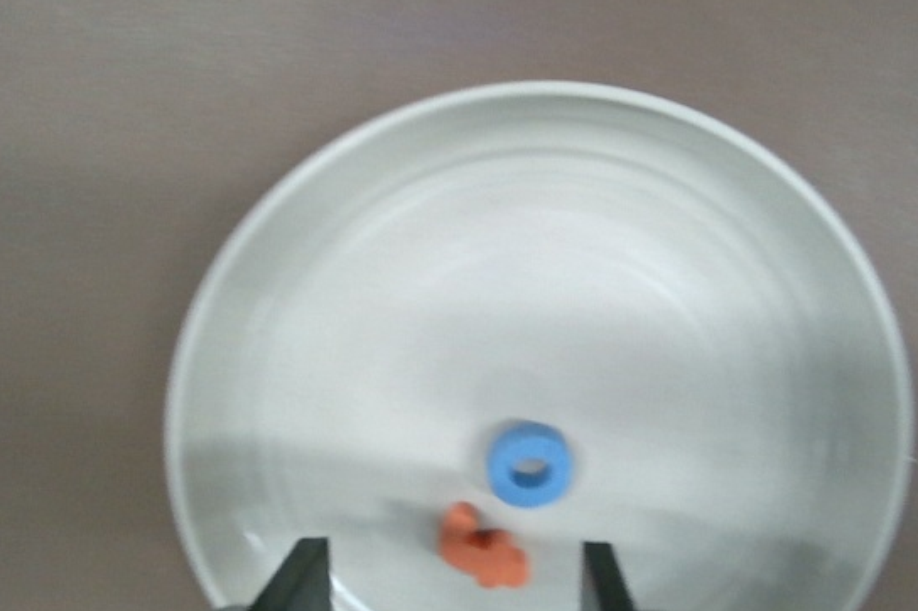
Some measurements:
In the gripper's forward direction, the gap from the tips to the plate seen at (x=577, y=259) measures 2.9 cm.
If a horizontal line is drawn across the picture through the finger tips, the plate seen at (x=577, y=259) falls above it.
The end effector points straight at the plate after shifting 3.2 cm to the right and 7.9 cm up.
